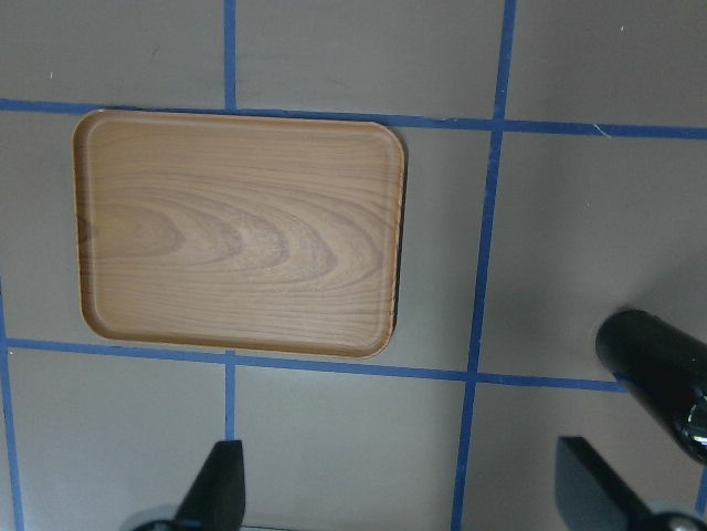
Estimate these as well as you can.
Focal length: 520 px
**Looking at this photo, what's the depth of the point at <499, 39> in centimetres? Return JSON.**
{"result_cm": 44}

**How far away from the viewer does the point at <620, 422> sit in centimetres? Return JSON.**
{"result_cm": 51}

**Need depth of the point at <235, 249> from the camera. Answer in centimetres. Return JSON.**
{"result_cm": 49}

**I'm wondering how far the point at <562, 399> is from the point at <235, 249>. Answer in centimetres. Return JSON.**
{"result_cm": 35}

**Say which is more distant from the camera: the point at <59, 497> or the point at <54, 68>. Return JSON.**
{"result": "point at <59, 497>"}

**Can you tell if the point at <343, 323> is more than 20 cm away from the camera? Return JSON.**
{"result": true}

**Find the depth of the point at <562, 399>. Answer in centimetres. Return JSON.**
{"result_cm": 51}

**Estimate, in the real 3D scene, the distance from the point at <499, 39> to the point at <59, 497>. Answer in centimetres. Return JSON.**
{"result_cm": 65}

